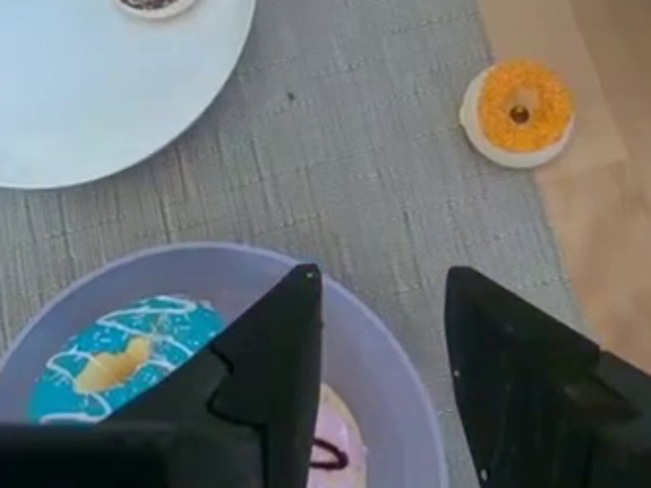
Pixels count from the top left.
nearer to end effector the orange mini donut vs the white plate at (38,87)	The orange mini donut
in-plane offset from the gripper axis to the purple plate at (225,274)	5.7 centimeters to the left / 7.3 centimeters down
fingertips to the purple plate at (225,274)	18.5 centimeters
